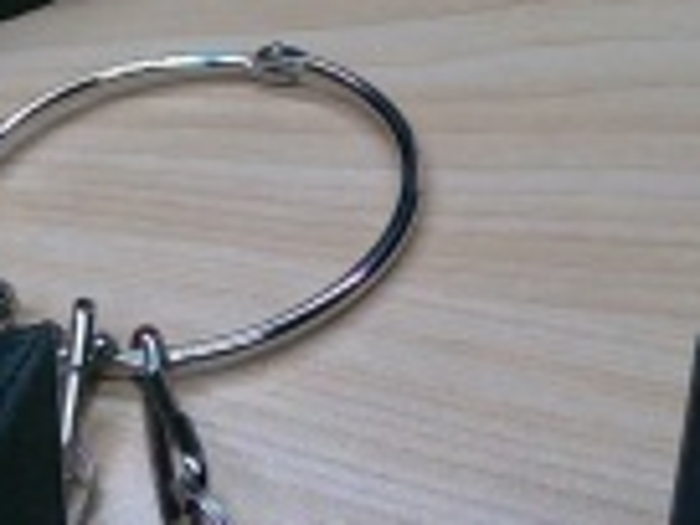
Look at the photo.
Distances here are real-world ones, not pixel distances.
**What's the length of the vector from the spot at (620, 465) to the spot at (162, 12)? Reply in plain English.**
That's roughly 154 mm.

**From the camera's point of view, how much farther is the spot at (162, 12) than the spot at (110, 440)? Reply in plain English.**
Roughly 91 mm.

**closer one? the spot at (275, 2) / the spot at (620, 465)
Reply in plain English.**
The spot at (620, 465) is closer to the camera.

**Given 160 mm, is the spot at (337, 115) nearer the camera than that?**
No.

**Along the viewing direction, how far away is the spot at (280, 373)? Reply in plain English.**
It's roughly 169 mm from the lens.

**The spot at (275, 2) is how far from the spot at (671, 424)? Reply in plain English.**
Straight line: 138 mm.

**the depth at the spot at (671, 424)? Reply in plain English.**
Roughly 154 mm from the viewpoint.

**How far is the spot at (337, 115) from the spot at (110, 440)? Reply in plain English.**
About 82 mm apart.

